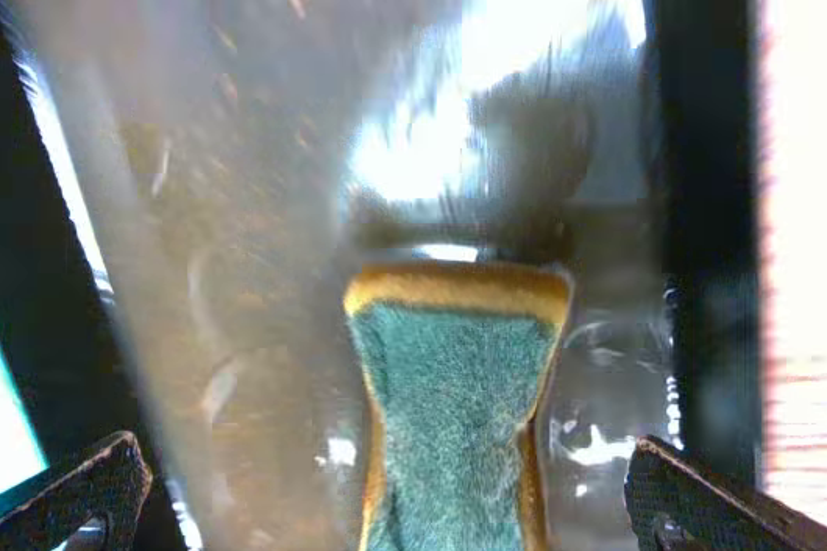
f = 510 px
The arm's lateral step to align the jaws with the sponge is 1.7 cm right.
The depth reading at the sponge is 12.2 cm.
